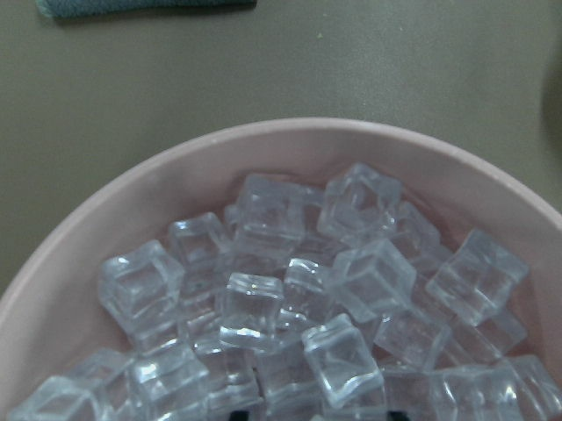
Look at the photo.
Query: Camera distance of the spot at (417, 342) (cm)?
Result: Close to 15.5 centimeters.
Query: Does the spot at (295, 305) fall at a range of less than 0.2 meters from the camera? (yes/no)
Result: yes
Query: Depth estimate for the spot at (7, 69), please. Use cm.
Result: Roughly 22.9 centimeters.
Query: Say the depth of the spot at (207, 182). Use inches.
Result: It's 5.6 inches away.
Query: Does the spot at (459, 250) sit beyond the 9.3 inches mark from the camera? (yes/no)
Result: no
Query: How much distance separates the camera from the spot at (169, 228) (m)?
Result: Estimated at 0.155 meters.
